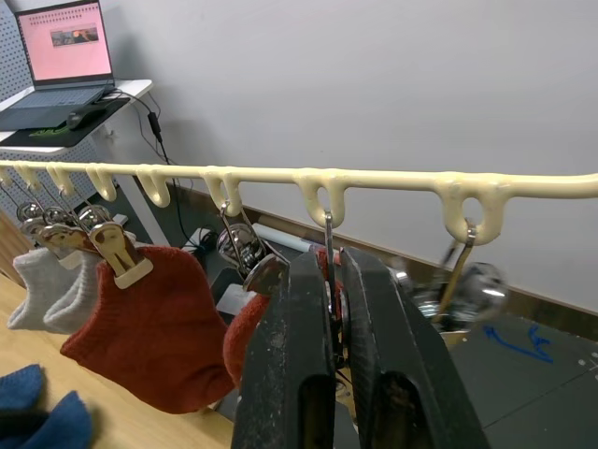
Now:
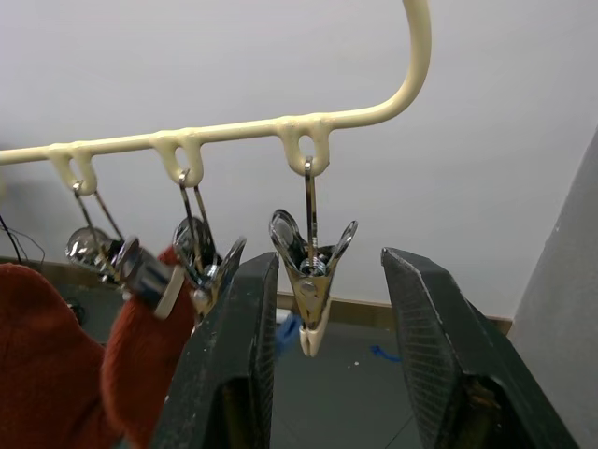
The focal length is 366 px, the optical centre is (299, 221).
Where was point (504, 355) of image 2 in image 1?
on the gripper
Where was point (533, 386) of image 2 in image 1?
on the gripper
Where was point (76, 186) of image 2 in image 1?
moved
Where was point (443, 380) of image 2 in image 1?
on the gripper
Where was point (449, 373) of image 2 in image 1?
on the gripper
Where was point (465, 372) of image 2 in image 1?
on the gripper
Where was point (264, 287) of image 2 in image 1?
on the gripper
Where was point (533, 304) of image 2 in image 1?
out of view
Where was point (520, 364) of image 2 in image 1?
on the gripper
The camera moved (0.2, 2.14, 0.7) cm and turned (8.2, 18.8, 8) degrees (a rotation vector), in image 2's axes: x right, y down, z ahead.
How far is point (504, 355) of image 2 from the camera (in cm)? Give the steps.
Same point in image 1: it moves with the camera, so can't triangulate
Depth ≈ 6.2 cm
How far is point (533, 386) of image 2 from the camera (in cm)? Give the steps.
Same point in image 1: it moves with the camera, so can't triangulate
Depth ≈ 5.9 cm
